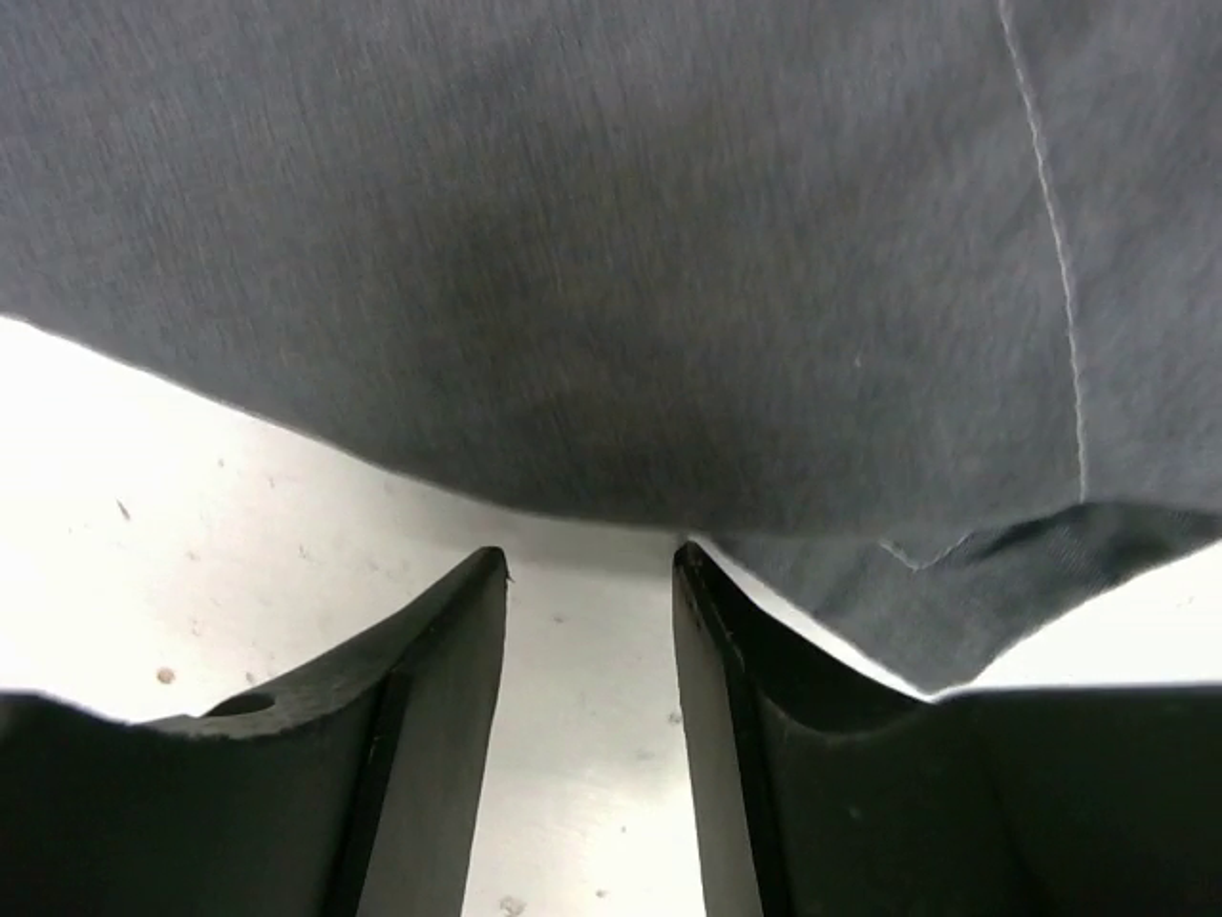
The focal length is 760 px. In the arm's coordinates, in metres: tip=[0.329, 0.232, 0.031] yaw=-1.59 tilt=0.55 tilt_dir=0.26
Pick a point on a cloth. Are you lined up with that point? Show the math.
Cloth: pixel (837, 287)
Where the gripper would land: (590, 555)
Error right in the image ≈ 0.042 m
Error up in the image ≈ 0.054 m
Image right, in the arm's axes = (cos(yaw), sin(yaw)) = (cos(-1.59), sin(-1.59)) = (-0.019, -1.000)
Image up, in the arm's axes = (-sin(yaw), cos(yaw)) = (1.000, -0.019)
Move = error right × image right + error up × image up = 0.042 × (-0.019, -1.000) + 0.054 × (1.000, -0.019) = (0.053, -0.043) m
Goal = tip + move = (0.329, 0.232) + (0.053, -0.043) = (0.382, 0.189) m
Length of the move = √(0.053² + (-0.043)²) = 0.068 m
Lined up (within 0.02 m)? 0.068 ≥ 0.02, so no
